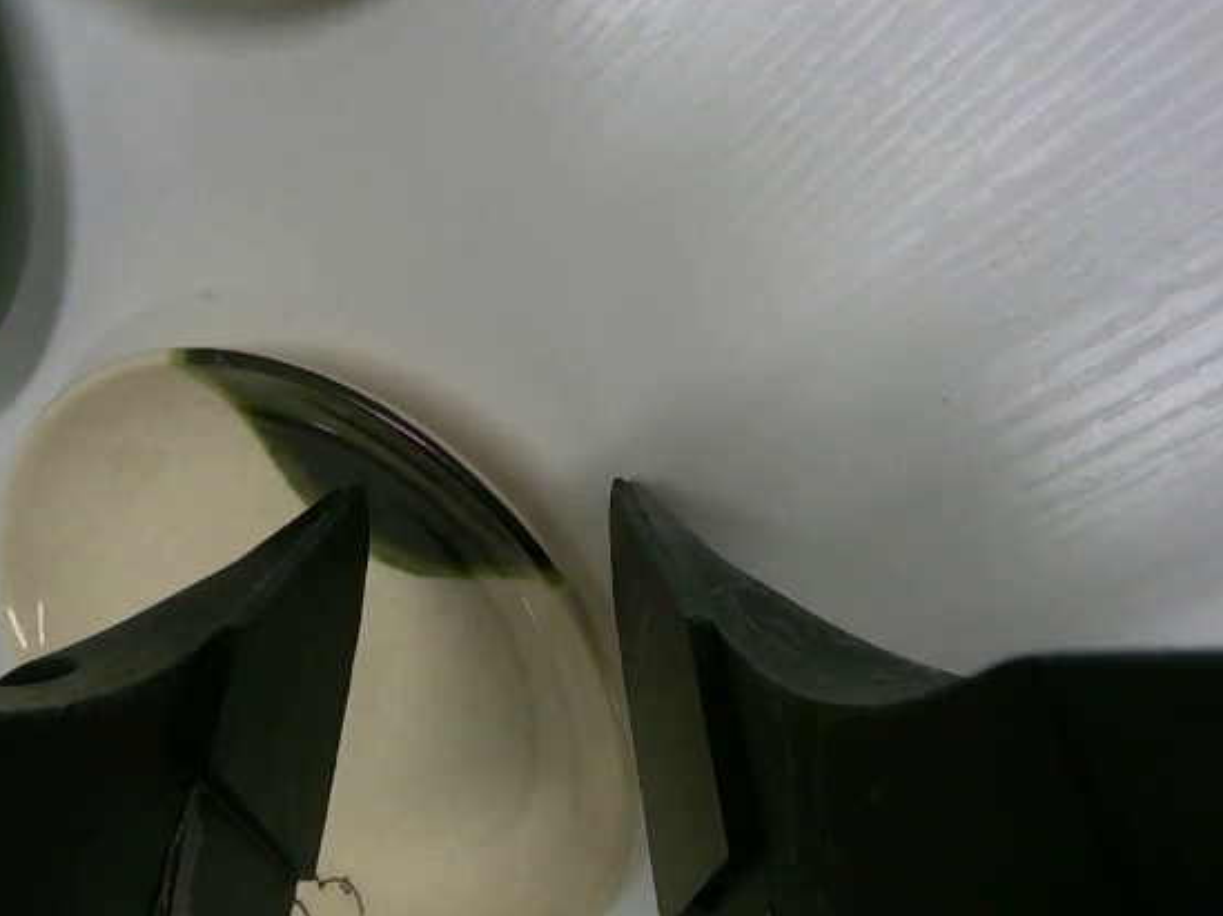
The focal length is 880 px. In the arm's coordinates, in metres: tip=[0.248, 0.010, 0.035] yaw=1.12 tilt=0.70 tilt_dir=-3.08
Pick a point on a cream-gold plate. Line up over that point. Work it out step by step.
Cream-gold plate: pixel (137, 495)
Where the gripper would land: (511, 482)
Gap right in the image ≈ -0.086 m
Gap up in the image ≈ -0.014 m
Image right, in the arm's axes = (cos(yaw), sin(yaw)) = (cos(1.12), sin(1.12)) = (0.436, 0.900)
Image up, in the arm's axes = (-sin(yaw), cos(yaw)) = (-0.900, 0.436)
Move = gap right × image right + gap up × image up = -0.086 × (0.436, 0.900) + (-0.014) × (-0.900, 0.436) = (-0.025, -0.084) m
New position = tip + move = (0.248, 0.010) + (-0.025, -0.084) = (0.223, -0.074) m
Length of the move = √((-0.025)² + (-0.084)²) = 0.088 m
Already lined up (within 0.02 m)? 0.088 ≥ 0.02, so no
